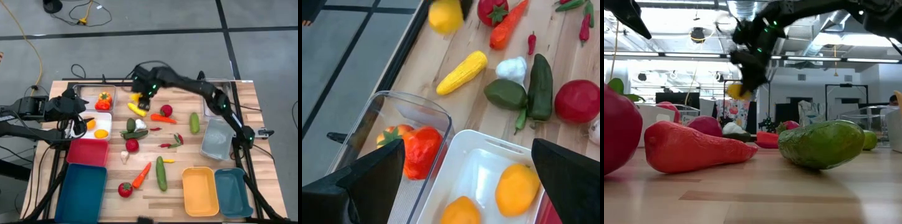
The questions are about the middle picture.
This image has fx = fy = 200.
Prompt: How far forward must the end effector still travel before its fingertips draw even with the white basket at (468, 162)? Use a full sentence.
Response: The approach depth from the fingertips to the white basket at (468, 162) is about 20.4 centimeters.

